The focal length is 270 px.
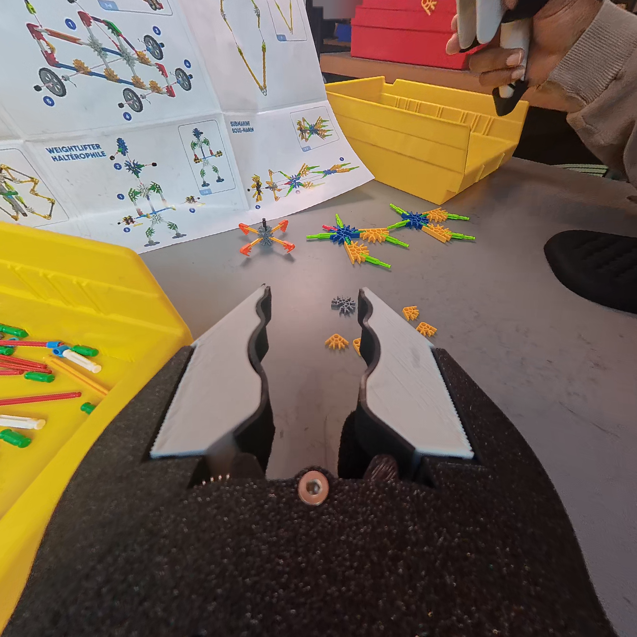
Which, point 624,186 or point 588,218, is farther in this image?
point 624,186

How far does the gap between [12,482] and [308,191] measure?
0.40 metres

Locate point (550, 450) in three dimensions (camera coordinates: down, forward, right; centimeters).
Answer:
(8.7, 17.5, 15.2)

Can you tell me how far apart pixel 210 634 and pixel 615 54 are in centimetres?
52.7

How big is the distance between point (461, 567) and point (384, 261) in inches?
11.34

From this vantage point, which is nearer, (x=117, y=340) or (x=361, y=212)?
(x=117, y=340)

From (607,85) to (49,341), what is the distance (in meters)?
0.61

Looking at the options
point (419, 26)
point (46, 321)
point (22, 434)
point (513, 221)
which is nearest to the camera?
point (22, 434)

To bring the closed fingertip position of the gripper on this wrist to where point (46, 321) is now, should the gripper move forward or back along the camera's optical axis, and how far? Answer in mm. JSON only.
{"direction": "forward", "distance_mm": 43}

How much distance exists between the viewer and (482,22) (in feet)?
0.91

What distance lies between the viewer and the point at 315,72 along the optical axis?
0.39m

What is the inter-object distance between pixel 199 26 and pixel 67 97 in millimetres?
161

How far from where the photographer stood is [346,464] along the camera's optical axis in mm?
166

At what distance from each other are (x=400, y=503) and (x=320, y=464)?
0.13m

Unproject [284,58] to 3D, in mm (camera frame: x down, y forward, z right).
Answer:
(-350, 359, -45)

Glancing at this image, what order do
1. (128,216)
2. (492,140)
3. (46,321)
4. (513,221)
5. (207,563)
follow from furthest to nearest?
(492,140) → (513,221) → (128,216) → (46,321) → (207,563)

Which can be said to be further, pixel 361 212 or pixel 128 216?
pixel 361 212

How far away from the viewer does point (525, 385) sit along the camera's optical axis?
20.6 cm

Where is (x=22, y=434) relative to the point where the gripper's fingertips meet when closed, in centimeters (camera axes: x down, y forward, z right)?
(8.7, 1.4, -18.5)

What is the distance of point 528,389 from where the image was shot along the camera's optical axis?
0.670ft

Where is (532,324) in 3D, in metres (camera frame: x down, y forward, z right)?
(0.005, 0.248, 0.199)

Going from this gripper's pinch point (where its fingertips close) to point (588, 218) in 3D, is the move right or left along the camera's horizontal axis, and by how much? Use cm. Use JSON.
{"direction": "right", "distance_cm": 39.2}

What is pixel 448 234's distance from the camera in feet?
1.09

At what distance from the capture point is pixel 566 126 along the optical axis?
1.697 feet

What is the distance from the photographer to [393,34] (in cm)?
57.4

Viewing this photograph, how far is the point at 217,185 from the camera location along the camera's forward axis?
34.3 centimetres

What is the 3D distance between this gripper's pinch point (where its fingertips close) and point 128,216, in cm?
29.7
